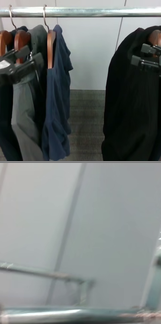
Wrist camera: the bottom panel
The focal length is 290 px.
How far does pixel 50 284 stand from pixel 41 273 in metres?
0.317

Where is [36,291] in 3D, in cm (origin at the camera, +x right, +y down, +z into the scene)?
(-18.8, 20.3, 121.4)

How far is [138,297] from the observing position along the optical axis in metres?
1.126

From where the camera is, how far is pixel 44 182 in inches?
45.30

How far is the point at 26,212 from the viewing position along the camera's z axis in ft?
3.633

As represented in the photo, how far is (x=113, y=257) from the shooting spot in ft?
3.941

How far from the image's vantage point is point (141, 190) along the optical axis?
1174 mm

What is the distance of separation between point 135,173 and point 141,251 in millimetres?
319

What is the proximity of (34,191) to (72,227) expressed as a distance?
0.280 meters

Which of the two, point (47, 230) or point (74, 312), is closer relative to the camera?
point (74, 312)

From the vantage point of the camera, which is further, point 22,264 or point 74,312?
point 22,264

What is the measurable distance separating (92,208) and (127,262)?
29.0cm

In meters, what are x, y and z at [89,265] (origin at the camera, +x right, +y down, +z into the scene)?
(0.037, 0.097, 1.255)

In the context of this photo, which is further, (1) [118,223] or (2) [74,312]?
(1) [118,223]

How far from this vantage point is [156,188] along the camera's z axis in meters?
1.145

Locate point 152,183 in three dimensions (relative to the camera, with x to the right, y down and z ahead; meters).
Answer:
(0.276, -0.232, 1.154)

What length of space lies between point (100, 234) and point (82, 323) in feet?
2.820

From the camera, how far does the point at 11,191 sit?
3.384ft

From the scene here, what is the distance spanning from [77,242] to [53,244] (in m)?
0.112

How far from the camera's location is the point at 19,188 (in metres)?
1.058

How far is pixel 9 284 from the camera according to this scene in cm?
109.2
